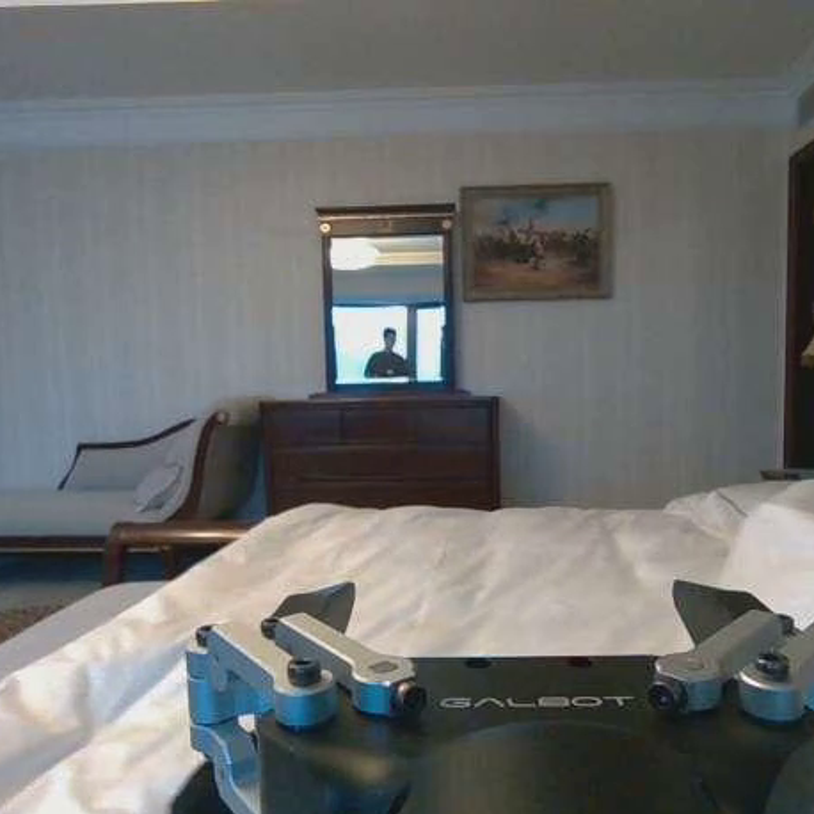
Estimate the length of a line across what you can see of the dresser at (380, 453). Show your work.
Real span: about 113.0 cm
Edge pixels: (264, 455), (498, 451)
Span in the image = sqrt((498 - 264)^2 + (455 - 451)^2) = 234 px
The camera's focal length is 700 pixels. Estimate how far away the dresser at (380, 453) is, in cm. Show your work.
Depth = focal length * real span / span in the image = 700 * 113.0 / 234 = 338.0 cm
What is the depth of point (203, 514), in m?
3.266
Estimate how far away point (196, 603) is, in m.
1.089
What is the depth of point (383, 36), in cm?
308.5
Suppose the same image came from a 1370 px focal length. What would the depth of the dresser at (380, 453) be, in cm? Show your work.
Depth = focal length * real span / span in the image = 1370 * 113.0 / 234 = 661.6 cm
